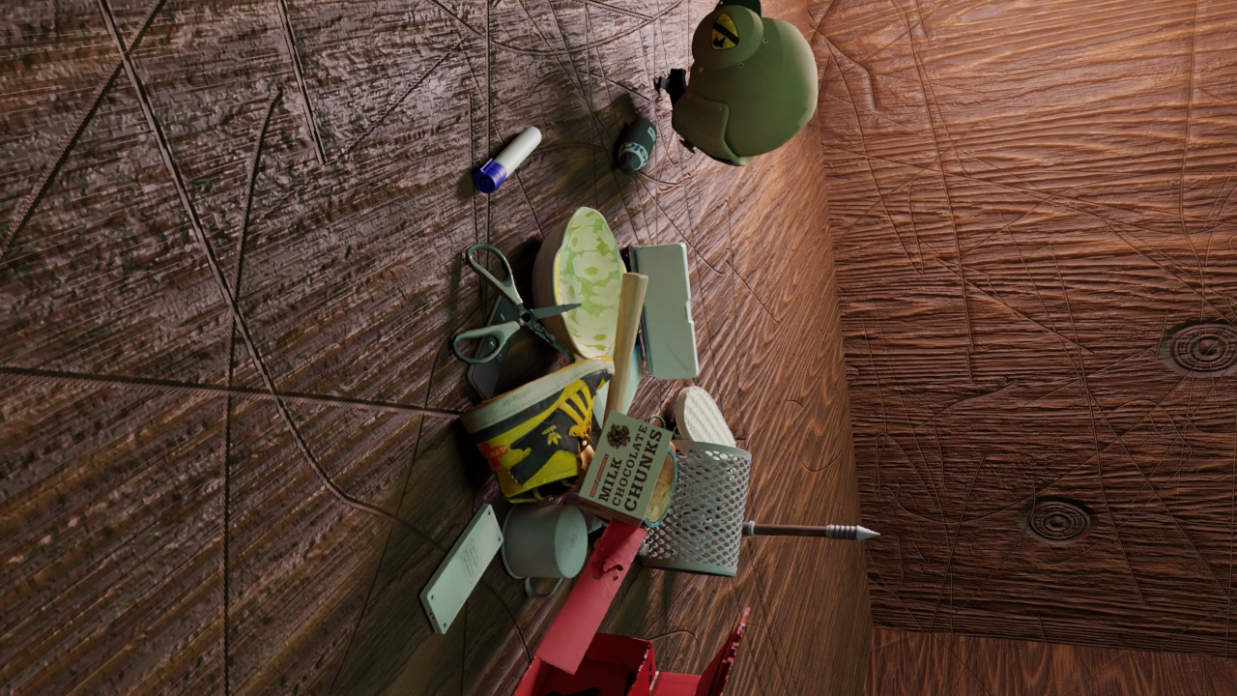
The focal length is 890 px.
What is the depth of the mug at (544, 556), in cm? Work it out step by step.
Edge pixels: (544, 505), (544, 597)
Real size across the line of sight ≈ 10.3 cm
Size in pixels = 597 - 505 = 92 px
Distance = focal length × real size / size in pixels = 890 × 10.3 / 92 = 99.6 cm
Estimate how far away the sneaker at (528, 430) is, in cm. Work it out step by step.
Edge pixels: (464, 429), (613, 364)
Real size across the line of sight ≈ 17.6 cm
Size in pixels = √((613 - 464)² + (429 - 364)²) = 163 px
Distance = focal length × real size / size in pixels = 890 × 17.6 / 163 = 96.1 cm
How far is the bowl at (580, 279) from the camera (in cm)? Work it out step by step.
Edge pixels: (595, 209), (572, 354)
Real size across the line of sight ≈ 18.0 cm
Size in pixels = √((595 - 572)² + (354 - 209)²) = 147 px
Distance = focal length × real size / size in pixels = 890 × 18.0 / 147 = 109.0 cm
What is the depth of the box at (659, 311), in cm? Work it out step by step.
Edge pixels: (656, 244), (671, 379)
Real size across the line of sight ≈ 19.9 cm
Size in pixels = √((671 - 656)² + (379 - 244)²) = 136 px
Distance = focal length × real size / size in pixels = 890 × 19.9 / 136 = 130.2 cm
